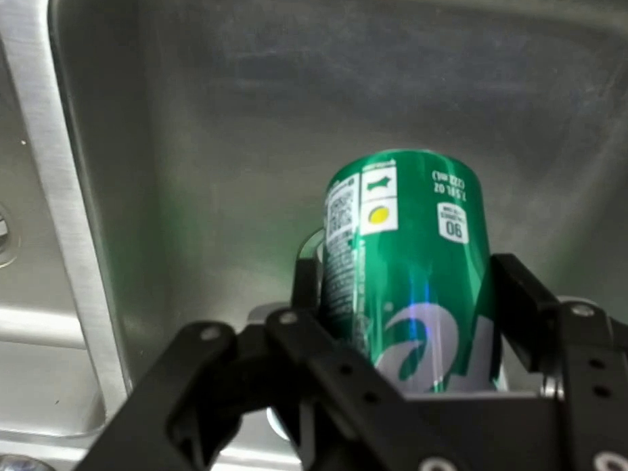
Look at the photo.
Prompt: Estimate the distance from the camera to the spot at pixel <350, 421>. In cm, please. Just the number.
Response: 8

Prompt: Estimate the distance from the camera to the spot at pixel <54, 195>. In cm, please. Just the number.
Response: 28

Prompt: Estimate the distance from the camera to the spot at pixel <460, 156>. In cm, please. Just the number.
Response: 39

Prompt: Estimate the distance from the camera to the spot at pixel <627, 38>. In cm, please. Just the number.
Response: 31

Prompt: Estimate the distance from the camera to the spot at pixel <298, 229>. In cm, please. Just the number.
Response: 44

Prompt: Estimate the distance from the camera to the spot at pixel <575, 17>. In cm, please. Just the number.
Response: 31

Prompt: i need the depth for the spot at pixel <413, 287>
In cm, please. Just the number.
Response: 14

